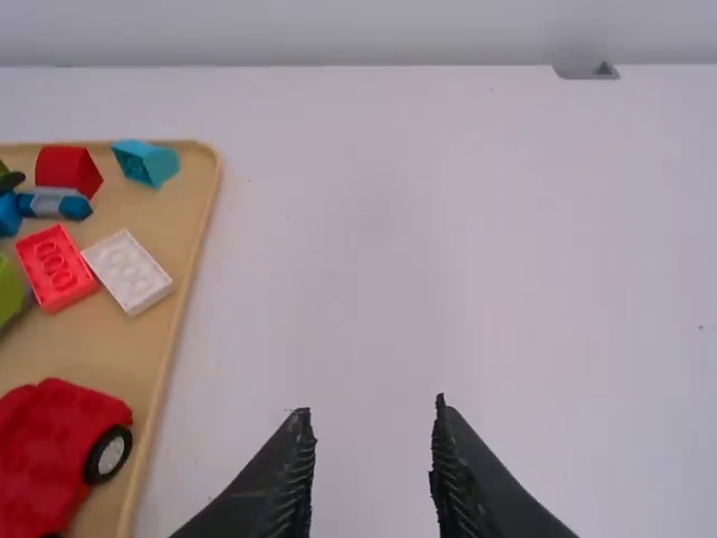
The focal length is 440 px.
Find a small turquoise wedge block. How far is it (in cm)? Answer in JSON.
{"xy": [147, 163], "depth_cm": 32.9}
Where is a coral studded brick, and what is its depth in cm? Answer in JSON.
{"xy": [56, 268], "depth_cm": 27.8}
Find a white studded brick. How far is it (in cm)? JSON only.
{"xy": [129, 272], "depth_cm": 27.7}
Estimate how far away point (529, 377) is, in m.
0.25
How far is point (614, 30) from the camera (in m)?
0.48
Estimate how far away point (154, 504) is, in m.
0.21
